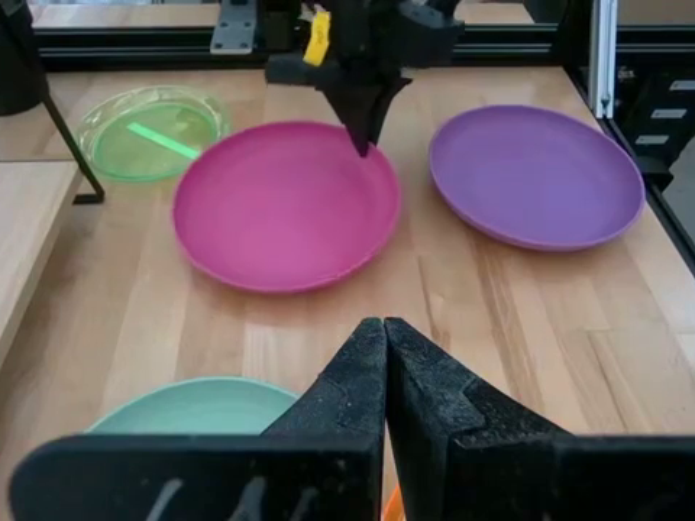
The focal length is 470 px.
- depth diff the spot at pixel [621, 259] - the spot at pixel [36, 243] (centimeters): 6.6
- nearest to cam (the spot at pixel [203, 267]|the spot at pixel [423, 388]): spot at pixel [423, 388]
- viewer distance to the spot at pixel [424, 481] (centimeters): 7.3
